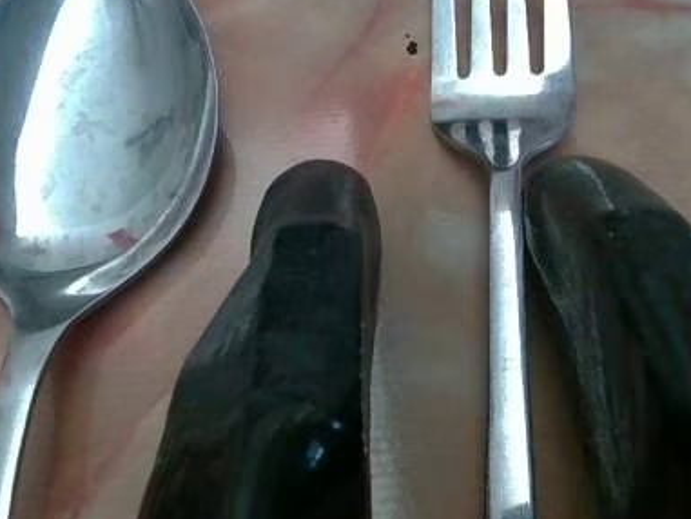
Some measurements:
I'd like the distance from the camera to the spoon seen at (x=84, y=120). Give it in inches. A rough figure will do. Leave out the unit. 4
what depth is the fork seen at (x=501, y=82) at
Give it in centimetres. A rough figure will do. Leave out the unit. 12
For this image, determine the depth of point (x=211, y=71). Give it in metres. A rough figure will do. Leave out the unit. 0.11
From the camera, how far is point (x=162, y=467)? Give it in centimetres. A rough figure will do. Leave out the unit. 7
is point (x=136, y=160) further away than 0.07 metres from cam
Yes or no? Yes.
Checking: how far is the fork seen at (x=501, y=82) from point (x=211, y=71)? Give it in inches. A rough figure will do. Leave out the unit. 2
